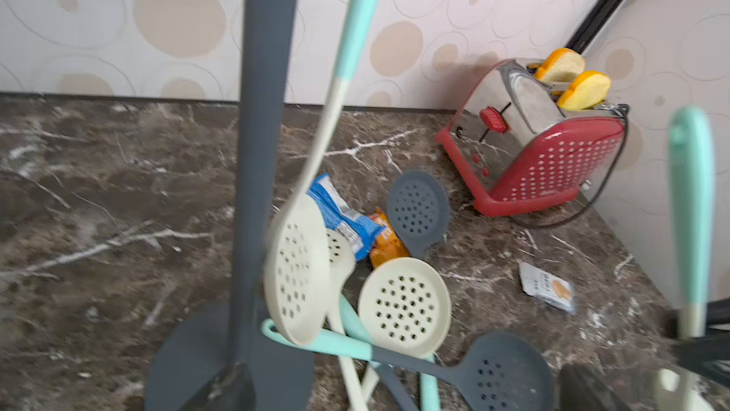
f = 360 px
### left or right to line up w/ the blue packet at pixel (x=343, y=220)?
left

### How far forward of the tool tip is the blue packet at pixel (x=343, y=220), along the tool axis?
roughly 325 mm

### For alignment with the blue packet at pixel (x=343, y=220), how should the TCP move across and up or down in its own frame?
74 mm to the left, then 168 mm down

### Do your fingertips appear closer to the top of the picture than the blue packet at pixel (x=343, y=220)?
no

